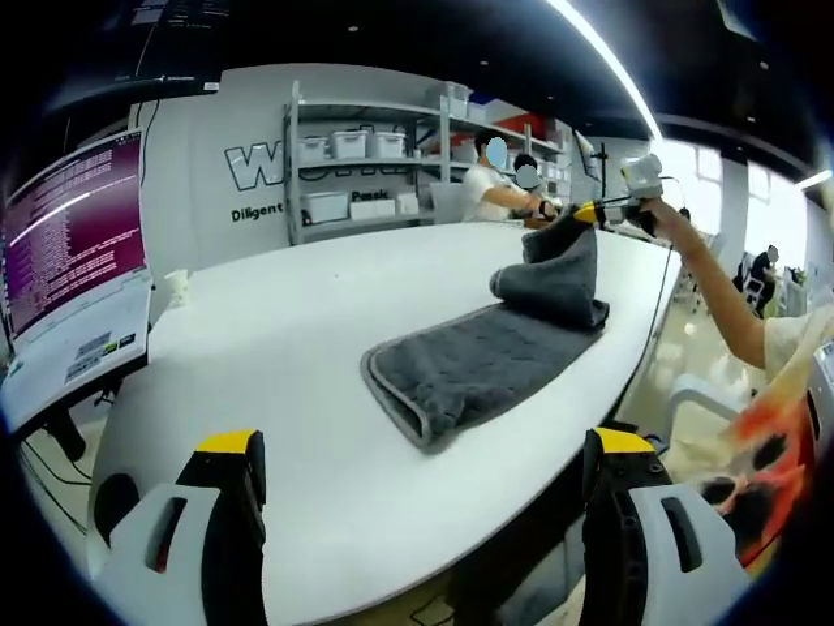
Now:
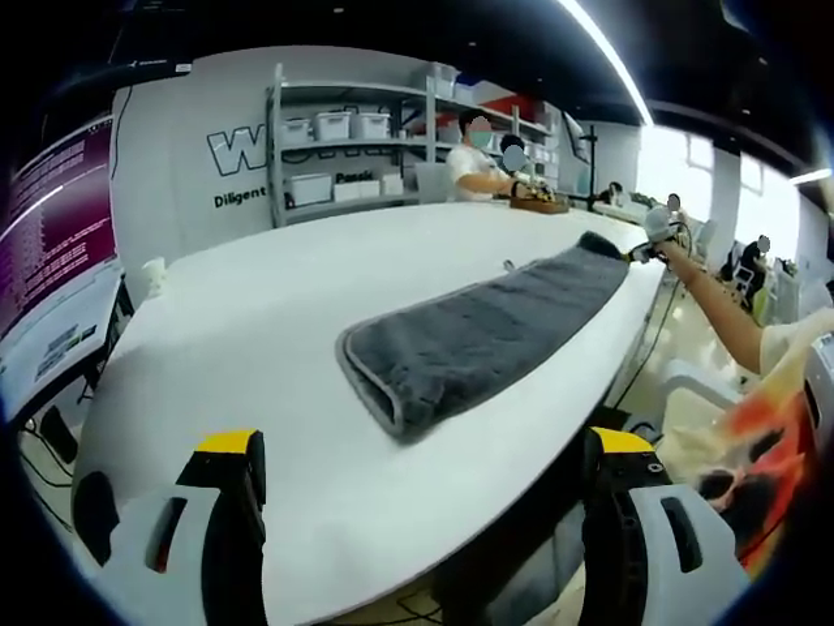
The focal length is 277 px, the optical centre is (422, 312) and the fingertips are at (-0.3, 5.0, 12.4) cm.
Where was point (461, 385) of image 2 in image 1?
[480, 401]
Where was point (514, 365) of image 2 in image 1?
[527, 383]
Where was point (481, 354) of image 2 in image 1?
[497, 372]
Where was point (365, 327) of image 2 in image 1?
[388, 347]
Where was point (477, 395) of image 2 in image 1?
[493, 410]
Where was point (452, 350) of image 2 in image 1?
[471, 368]
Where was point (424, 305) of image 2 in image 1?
[442, 327]
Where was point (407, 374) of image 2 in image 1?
[431, 392]
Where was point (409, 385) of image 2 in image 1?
[434, 401]
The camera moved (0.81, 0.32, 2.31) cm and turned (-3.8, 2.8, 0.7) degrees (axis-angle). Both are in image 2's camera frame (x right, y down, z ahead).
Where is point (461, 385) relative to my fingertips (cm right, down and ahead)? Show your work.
In image 1: (480, 401)
Lens distortion: small
With the camera's turn undone = (480, 401) rotated by (3.8, -2.8, -0.7) degrees = (466, 380)
Disparity in x = 466 - 461 = 5 px, too small to triangulate
Depth by eye: about 21.6 cm
Right of the camera: about 3.2 cm
Down from the camera: about 5.8 cm
Offset = (right, down, depth) - fingertips = (3.2, 5.8, 21.6) - (-0.3, 5.0, 12.4) = (3.5, 0.8, 9.2) cm
Would closing now pinch that exact spot? no
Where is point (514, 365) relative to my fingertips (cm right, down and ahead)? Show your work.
In image 1: (527, 383)
Lens distortion: small
With the camera's turn undone = (527, 383) rotated by (3.8, -2.8, -0.7) degrees = (511, 362)
Disparity in x = 511 - 514 = -3 px, too small to triangulate
Depth by eye: about 25.2 cm
Right of the camera: about 8.8 cm
Down from the camera: about 5.1 cm
Offset = (right, down, depth) - fingertips = (8.8, 5.1, 25.2) - (-0.3, 5.0, 12.4) = (9.1, 0.1, 12.8) cm
Would closing now pinch that exact spot? no
